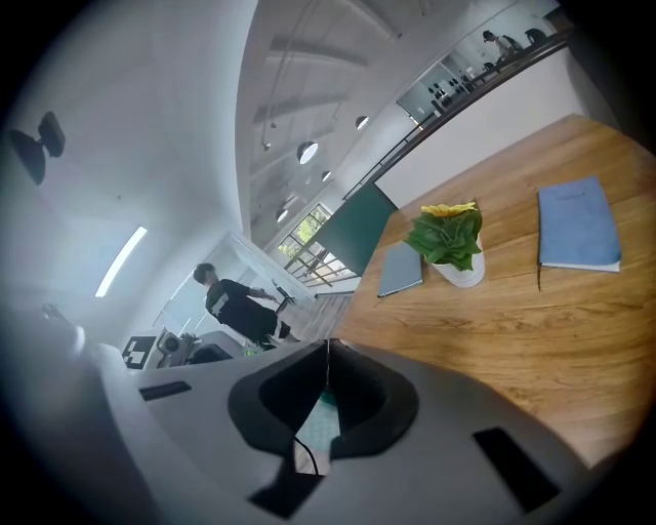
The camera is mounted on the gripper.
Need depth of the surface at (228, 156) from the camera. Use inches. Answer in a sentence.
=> Looking through the camera, the surface at (228, 156) is about 50.7 inches away.
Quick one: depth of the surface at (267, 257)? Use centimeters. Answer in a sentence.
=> Seen from the camera, the surface at (267, 257) lies at a depth of 299.2 centimeters.
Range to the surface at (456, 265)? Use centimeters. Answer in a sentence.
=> In this image, the depth of the surface at (456, 265) is roughly 18.4 centimeters.
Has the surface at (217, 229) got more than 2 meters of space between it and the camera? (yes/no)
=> Yes
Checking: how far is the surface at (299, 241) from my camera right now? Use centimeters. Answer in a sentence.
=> The surface at (299, 241) lies at roughly 504.2 centimeters from the camera.
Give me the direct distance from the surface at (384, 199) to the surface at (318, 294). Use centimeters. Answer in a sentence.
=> Going straight from the surface at (384, 199) to the surface at (318, 294) covers 272.1 centimeters.
